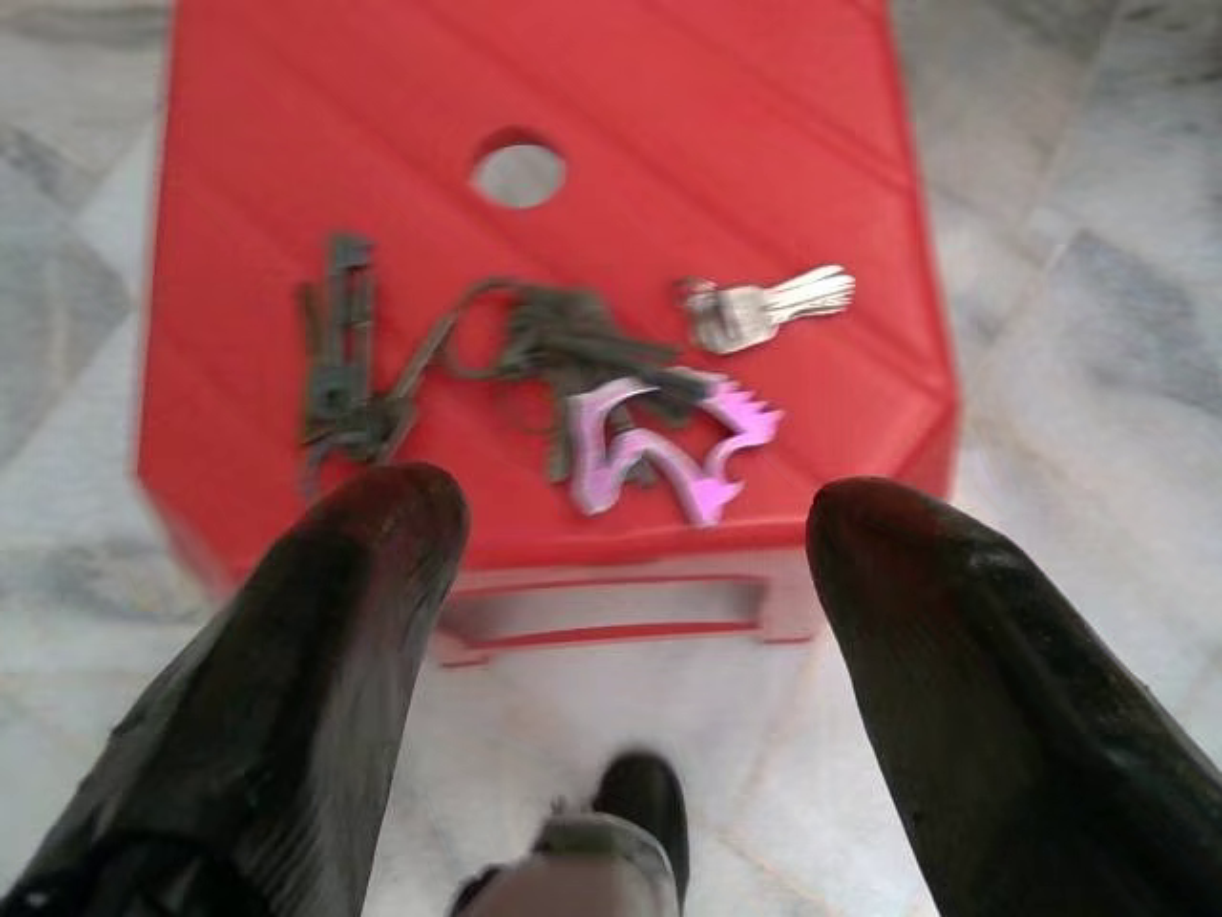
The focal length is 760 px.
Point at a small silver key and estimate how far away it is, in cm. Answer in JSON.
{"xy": [736, 319], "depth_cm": 23.2}
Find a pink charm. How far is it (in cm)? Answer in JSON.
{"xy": [600, 463], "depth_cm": 21.7}
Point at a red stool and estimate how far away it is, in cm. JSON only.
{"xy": [728, 134], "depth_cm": 25.6}
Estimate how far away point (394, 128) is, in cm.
26.3
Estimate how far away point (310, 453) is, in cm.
22.7
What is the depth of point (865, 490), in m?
0.093
